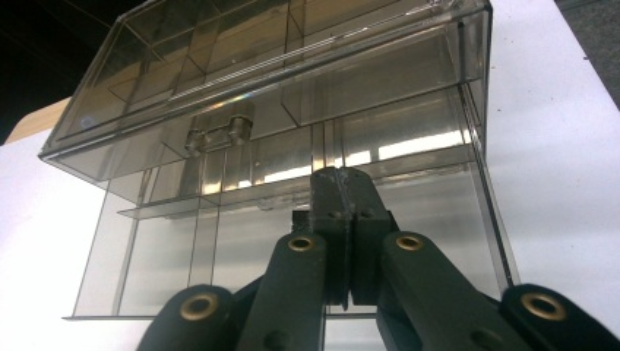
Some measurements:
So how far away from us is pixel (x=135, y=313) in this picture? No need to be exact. 9 in
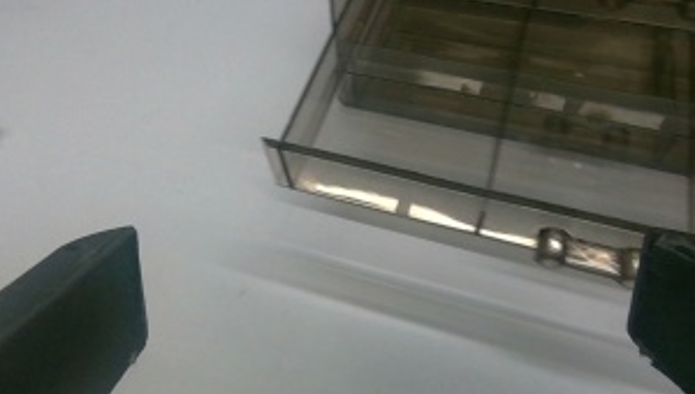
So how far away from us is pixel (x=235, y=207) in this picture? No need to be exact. 9 in
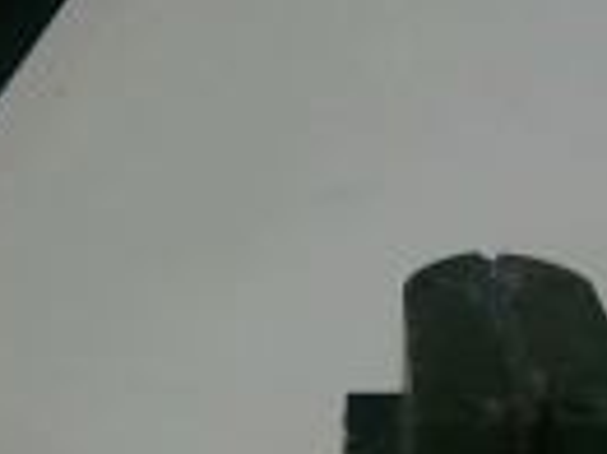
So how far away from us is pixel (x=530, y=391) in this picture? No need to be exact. 3 in
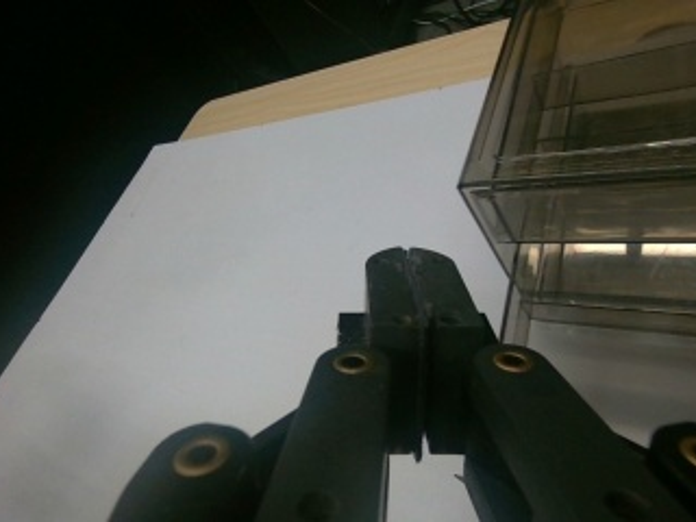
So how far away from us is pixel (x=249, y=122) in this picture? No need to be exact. 21 in
